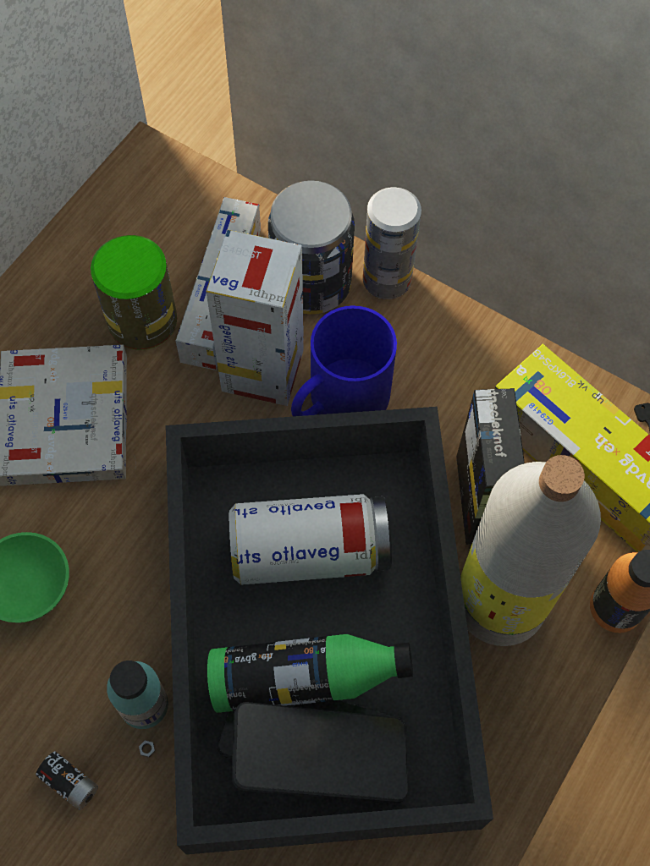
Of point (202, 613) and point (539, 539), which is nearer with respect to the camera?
point (539, 539)

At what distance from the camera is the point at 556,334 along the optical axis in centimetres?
159.7

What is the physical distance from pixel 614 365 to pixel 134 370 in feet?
2.245

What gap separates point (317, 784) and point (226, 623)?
183 millimetres

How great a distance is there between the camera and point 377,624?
111.1cm

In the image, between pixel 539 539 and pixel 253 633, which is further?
pixel 253 633

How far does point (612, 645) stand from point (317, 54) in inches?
30.32

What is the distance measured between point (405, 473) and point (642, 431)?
23.3 centimetres

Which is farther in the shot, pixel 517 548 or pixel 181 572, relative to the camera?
pixel 181 572

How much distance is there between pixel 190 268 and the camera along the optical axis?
128.0 cm

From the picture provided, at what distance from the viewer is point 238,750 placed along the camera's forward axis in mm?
998

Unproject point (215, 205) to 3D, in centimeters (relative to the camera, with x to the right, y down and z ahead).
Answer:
(-12.3, -25.5, 131.6)

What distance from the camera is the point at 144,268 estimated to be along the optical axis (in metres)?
1.150

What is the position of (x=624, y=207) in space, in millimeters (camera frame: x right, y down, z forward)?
(335, -252, 1315)

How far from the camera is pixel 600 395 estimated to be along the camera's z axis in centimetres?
114.0

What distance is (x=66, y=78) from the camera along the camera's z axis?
1.191 m

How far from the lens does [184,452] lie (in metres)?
1.143
